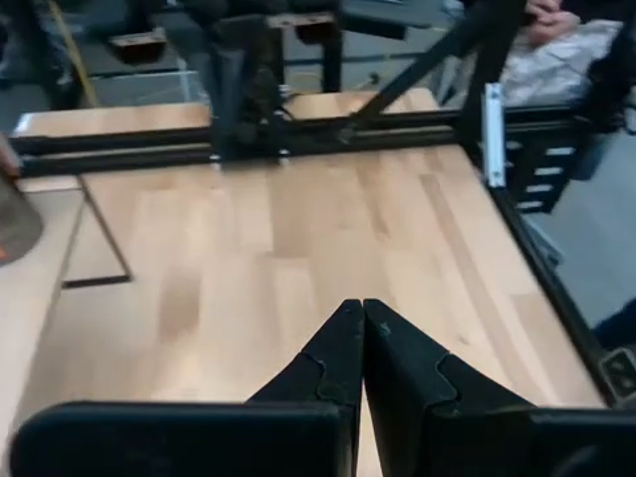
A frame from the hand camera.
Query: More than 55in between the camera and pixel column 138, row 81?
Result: yes
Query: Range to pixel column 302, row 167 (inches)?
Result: about 26.9in
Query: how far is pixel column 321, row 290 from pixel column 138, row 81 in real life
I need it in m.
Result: about 2.331m
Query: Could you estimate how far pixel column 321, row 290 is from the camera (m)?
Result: about 0.533m
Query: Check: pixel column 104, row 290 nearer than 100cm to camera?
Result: yes
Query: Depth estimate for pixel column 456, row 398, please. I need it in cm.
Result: about 5.9cm
